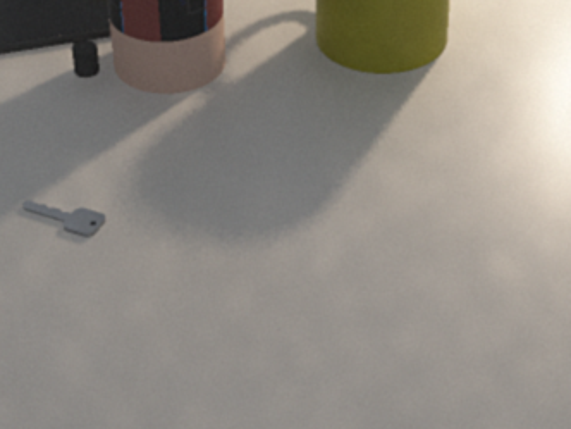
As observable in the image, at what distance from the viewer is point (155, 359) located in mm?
869

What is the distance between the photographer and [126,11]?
3.396ft

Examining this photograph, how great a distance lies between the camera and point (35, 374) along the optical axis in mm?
861

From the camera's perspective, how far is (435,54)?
3.577ft

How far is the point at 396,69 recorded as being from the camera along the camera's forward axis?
1079mm

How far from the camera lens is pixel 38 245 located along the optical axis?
0.94 m
